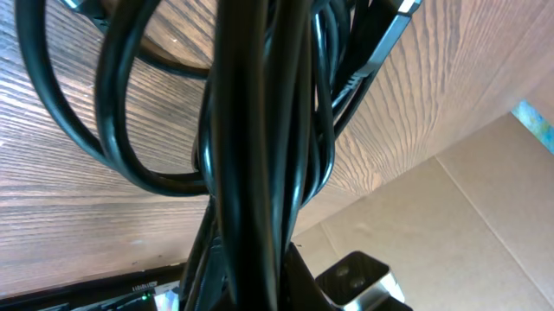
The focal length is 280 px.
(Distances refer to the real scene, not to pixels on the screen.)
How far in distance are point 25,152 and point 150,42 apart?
86 millimetres

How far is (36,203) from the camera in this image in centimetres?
17.3

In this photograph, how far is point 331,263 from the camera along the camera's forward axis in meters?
0.838

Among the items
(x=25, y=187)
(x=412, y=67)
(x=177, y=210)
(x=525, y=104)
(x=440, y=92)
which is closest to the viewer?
(x=25, y=187)

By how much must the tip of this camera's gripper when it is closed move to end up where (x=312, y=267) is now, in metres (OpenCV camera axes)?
(0.105, 0.308, 0.765)

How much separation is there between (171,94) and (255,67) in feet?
0.370

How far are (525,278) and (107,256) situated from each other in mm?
855

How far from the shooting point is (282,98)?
6.4cm

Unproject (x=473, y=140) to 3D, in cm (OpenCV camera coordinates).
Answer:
(52.2, -4.2, 74.3)

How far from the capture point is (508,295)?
65.7 centimetres

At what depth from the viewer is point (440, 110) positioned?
1.328ft

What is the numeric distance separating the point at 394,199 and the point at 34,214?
0.791 meters

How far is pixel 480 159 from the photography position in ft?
2.391

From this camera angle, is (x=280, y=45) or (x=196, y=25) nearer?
(x=280, y=45)

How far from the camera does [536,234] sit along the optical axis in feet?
2.152

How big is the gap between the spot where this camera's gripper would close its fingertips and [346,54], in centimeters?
8.6

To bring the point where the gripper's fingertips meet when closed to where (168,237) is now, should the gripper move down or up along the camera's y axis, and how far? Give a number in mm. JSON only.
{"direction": "down", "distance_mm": 66}

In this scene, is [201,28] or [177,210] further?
[177,210]

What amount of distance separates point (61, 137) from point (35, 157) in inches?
0.75

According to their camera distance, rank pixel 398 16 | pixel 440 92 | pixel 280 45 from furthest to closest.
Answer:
pixel 440 92 → pixel 398 16 → pixel 280 45

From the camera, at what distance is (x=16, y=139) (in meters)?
0.128

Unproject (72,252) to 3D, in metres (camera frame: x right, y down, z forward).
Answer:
(-0.190, 0.089, 0.257)

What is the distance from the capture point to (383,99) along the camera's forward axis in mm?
280

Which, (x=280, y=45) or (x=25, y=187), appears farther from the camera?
(x=25, y=187)

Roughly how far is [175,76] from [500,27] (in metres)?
0.298

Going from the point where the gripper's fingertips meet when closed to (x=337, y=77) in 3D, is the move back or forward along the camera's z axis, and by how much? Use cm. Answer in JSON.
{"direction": "forward", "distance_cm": 3.0}

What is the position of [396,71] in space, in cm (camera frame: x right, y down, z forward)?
(10.2, -7.3, 24.1)
